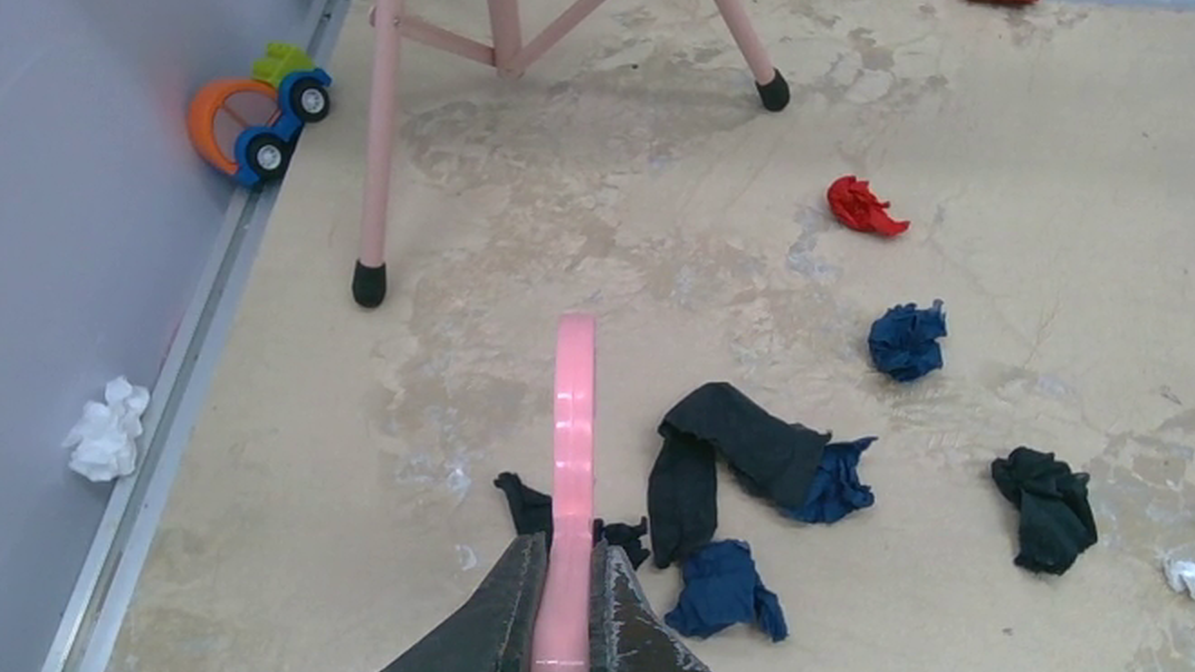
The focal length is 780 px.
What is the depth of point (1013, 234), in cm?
49.9
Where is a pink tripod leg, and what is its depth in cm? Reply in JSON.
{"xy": [375, 149], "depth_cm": 41.3}
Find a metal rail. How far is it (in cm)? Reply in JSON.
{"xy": [142, 513], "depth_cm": 41.5}
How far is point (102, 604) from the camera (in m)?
0.40
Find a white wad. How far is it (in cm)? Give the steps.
Position in the image: (107, 430)
Endpoints: (85, 478), (140, 386)
Apparent size = √((140 - 85)² + (478 - 386)²) = 107 px
True size ≈ 5.9 cm
Distance = focal length · true size / apparent size = 780 · 5.9 / 107 = 43.0 cm
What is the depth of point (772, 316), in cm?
46.9
